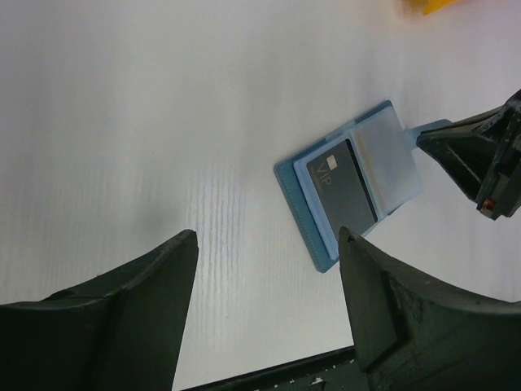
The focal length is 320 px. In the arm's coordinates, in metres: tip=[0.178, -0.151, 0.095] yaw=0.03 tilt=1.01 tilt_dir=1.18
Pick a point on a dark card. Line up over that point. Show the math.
Dark card: pixel (346, 186)
Spot straight below the gripper: (202, 225)
Gap right in the picture ≈ 0.131 m
Gap up in the picture ≈ 0.030 m
Picture right, in the arm's axes = (cos(yaw), sin(yaw)) = (cos(0.03), sin(0.03)) = (1.000, 0.030)
Picture up, in the arm's axes = (-sin(yaw), cos(yaw)) = (-0.030, 1.000)
Move = gap right × picture right + gap up × picture up = 0.131 × (1.000, 0.030) + 0.030 × (-0.030, 1.000) = (0.130, 0.034) m
Target = tip + move = (0.178, -0.151) + (0.130, 0.034) = (0.308, -0.117) m
Distance to move = √(0.130² + 0.034²) = 0.134 m
Lined up to begin with (within 0.02 m)? 0.134 ≥ 0.02, so no
